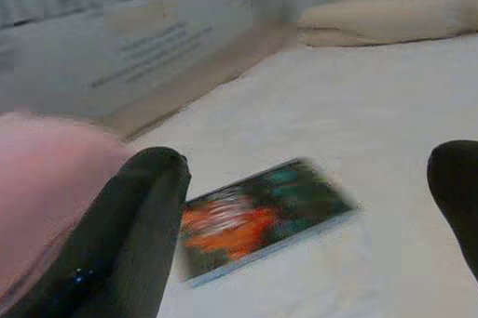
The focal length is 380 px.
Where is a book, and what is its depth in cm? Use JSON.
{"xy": [233, 225], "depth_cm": 43.7}
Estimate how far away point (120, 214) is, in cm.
6.9
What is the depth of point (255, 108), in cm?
78.1
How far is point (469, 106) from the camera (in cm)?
61.6
